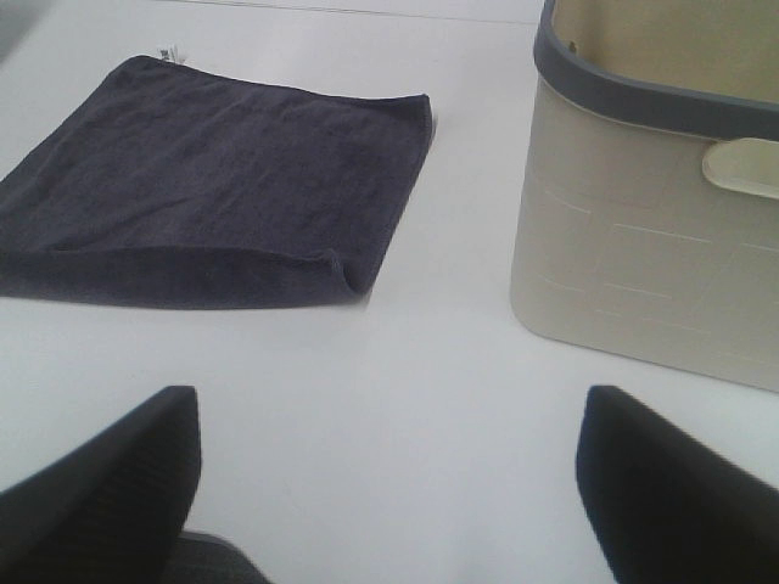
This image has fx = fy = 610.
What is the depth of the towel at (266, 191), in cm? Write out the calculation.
Real span ≈ 34.2 cm
Edges: (11, 171), (405, 203)
Apparent span = √((405 - 11)² + (203 - 171)²) = 395 px
Depth = focal length · real span / apparent span = 610 · 34.2 / 395 = 52.8 cm
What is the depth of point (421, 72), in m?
0.620
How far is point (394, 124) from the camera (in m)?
0.564
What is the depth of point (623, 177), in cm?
28.1
